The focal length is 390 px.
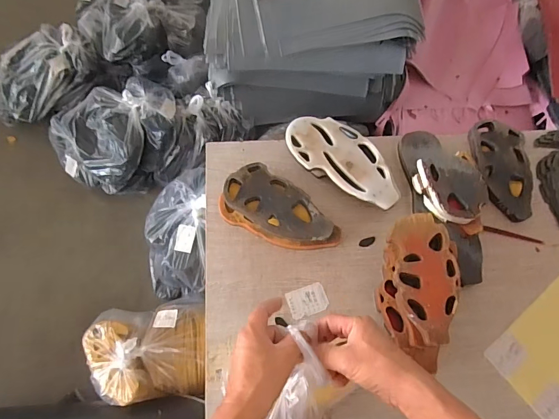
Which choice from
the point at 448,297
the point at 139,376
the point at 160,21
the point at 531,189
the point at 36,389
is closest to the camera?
the point at 448,297

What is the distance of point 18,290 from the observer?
1518 millimetres

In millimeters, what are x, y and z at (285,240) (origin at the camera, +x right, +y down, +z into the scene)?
(12, 57, 711)

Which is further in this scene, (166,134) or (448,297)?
(166,134)

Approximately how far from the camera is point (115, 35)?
1.51 metres

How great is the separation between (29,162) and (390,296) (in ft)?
5.39

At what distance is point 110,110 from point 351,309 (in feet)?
3.81

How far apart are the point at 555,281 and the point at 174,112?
1242mm

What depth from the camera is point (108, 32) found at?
1.52 metres

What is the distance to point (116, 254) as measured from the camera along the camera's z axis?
153.2 centimetres

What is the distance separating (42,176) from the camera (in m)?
1.64

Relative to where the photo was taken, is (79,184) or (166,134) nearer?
(166,134)

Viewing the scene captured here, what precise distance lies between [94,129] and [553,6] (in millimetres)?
1881

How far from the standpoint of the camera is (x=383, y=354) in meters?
0.42

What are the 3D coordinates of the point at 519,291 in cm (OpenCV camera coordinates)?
(44.5, 15.3, 71.5)

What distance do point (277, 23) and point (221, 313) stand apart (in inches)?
35.31

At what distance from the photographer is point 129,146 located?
1.40 metres

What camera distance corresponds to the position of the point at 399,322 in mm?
638

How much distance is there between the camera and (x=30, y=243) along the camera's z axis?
5.204ft

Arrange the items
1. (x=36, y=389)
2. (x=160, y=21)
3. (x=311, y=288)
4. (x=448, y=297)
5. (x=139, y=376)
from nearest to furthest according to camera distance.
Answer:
(x=448, y=297) → (x=311, y=288) → (x=139, y=376) → (x=36, y=389) → (x=160, y=21)

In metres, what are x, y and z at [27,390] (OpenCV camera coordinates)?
(-0.894, 0.641, 1.367)

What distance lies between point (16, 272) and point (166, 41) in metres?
1.13

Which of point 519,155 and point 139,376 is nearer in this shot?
point 519,155
